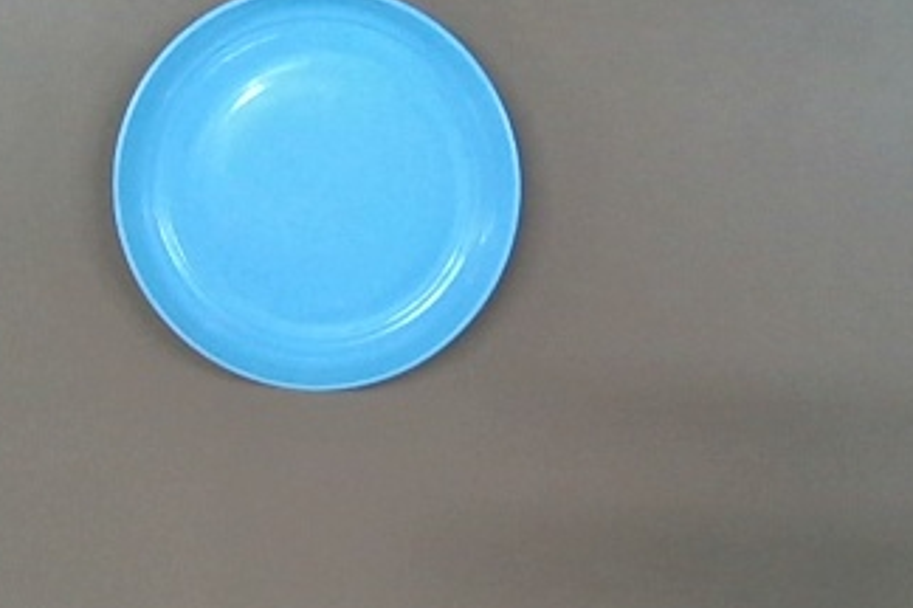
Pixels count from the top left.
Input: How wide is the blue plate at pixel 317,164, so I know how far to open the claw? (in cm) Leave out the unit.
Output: 19.9
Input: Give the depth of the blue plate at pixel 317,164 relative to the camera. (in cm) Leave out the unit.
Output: 54.7
